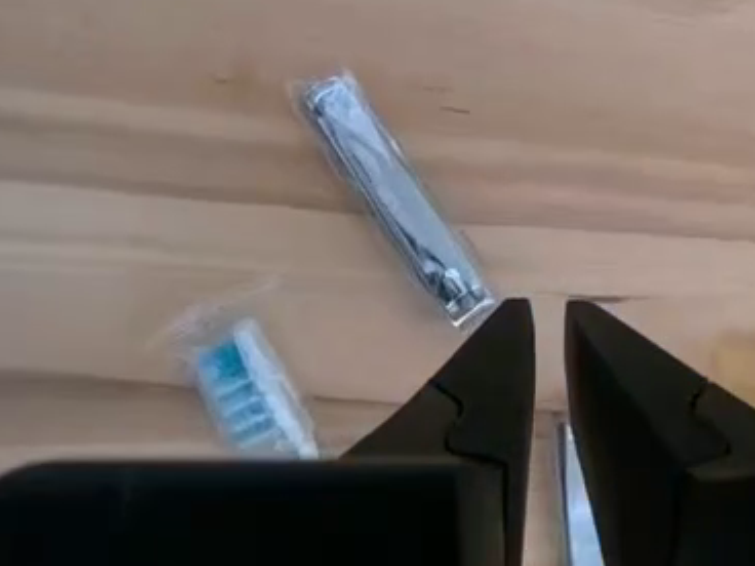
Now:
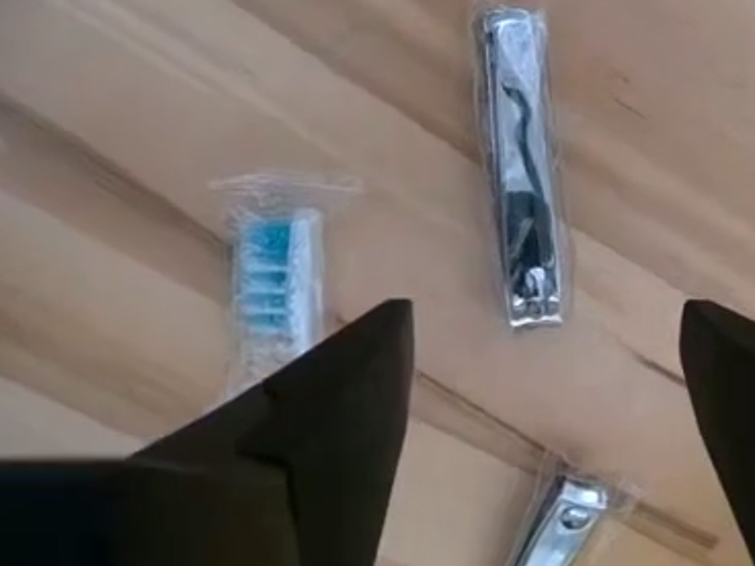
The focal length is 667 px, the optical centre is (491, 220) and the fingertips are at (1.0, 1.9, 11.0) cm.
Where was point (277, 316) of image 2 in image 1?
[263, 421]
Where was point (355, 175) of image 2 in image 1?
[266, 274]
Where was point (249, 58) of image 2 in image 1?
[130, 226]
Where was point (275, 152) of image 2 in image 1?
[189, 290]
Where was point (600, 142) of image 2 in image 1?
[448, 147]
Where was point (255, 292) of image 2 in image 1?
[233, 410]
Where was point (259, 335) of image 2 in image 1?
[255, 445]
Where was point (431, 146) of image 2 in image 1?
[318, 220]
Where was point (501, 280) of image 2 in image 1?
[428, 296]
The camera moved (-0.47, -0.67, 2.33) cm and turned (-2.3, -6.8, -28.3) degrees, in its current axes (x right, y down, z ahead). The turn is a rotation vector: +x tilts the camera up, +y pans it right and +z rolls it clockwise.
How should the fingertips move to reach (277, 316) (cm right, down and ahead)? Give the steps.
Match in image 1: (263, 421)
Lens distortion: small
Corrected for the turn = (263, 421) rotated by (2.3, 6.8, 28.3) degrees = (289, 279)
Parallax in y = 279 - 316 = -37 px
Pixels from centre = 279 - 220 = 59 px
Depth = (focal length * move down - pixels from centre * move ahead) / parallax = (667 * (-0.67) - 59 * 2.33) / (-37) = (-446.89 - 137.47) / (-37) = -584.36 / (-37) = 15.8 cm
Right of the camera = (x - centre x) * depth / focal length = (277 - 491) * 15.8 / 667 = -5.1 cm
Down from the camera = (y - centre y) * depth / focal length = (316 - 220) * 15.8 / 667 = 2.3 cm
Offset = (right, down, depth) - fingertips = (-5.1, 2.3, 15.8) - (1.0, 1.9, 11.0) = (-6.1, 0.4, 4.8) cm
Is that point where the fingertips would close? no
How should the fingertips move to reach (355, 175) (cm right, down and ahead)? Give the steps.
Match in image 1: (266, 274)
Lens distortion: small
Corrected for the turn = (266, 274) rotated by (2.3, 6.8, 28.3) degrees = (356, 156)
Parallax in y = 156 - 175 = -19 px
Pixels from centre = 156 - 220 = -64 px
Depth = (focal length * move down - pixels from centre * move ahead) / parallax = (667 * (-0.67) - (-64) * 2.33) / (-19) = (-446.89 - (-149.12)) / (-19) = -297.77 / (-19) = 15.7 cm
Right of the camera = (x - centre x) * depth / focal length = (355 - 491) * 15.7 / 667 = -3.2 cm
Down from the camera = (y - centre y) * depth / focal length = (175 - 220) * 15.7 / 667 = -1.1 cm
Offset = (right, down, depth) - fingertips = (-3.2, -1.1, 15.7) - (1.0, 1.9, 11.0) = (-4.2, -3.0, 4.7) cm
Is that point where the fingertips would close? no
